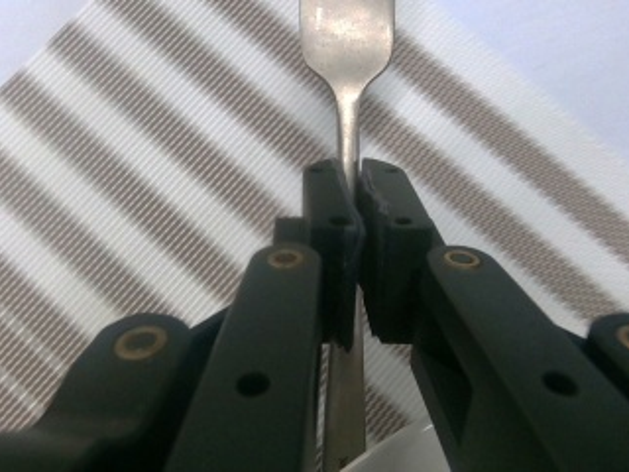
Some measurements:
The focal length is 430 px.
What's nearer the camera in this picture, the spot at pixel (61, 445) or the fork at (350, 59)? spot at pixel (61, 445)
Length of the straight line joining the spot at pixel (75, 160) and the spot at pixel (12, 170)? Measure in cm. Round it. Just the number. 2
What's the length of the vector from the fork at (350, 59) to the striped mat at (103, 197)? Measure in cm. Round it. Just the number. 8
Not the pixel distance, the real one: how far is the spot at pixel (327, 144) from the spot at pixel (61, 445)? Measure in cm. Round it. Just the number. 11
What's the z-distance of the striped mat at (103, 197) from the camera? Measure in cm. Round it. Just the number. 13
